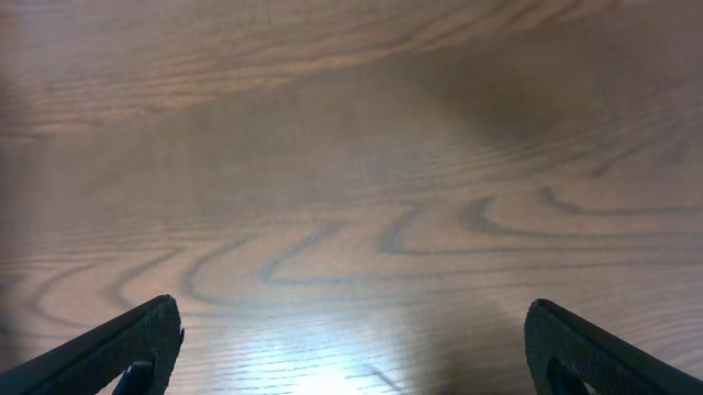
Q: How distant is the point at x=338, y=352 from the point at x=62, y=282? (Unit: millimetres)
A: 356 mm
Q: Which one is farther, camera-wise: the point at x=88, y=68 or the point at x=377, y=249?
A: the point at x=88, y=68
Q: The point at x=62, y=282 — depth? (Unit: millimetres)
A: 438 mm
Q: Find the real distance, not the image one, between the point at x=88, y=68 and the point at x=397, y=133. (Unit: millimetres)
A: 433 mm
Q: I'd like the distance from the camera to the point at x=397, y=133. (Unit: millimetres)
A: 400 mm
Q: What's the straight distance from the point at x=640, y=229 over to the point at x=377, y=249? (Unit: millimetres)
A: 259 mm
